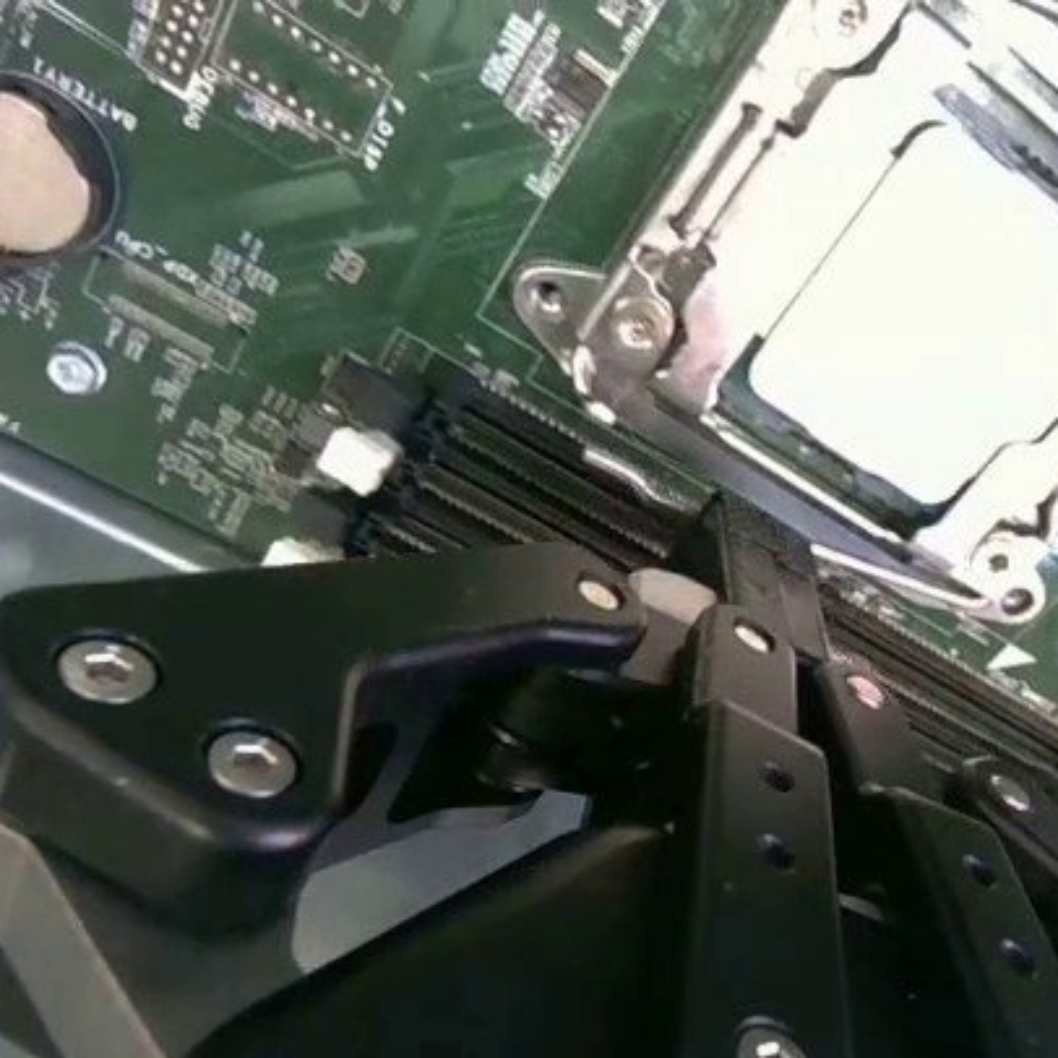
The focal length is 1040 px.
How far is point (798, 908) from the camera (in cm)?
8.0
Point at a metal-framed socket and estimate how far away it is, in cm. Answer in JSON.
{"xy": [618, 308], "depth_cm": 14.5}
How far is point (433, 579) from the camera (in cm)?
10.4
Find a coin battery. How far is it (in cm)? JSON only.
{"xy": [14, 162], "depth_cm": 13.1}
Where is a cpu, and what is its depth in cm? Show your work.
Pixel: (952, 300)
Edges: (847, 463), (1048, 193)
Apparent span = √((1048 - 847)² + (463 - 193)²) = 337 px
Real span ≈ 4.5 cm
Distance = focal length × real span / apparent span = 1040 × 4.5 / 337 = 13.9 cm
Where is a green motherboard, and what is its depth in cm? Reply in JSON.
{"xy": [280, 287], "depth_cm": 14.7}
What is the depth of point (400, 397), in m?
0.141
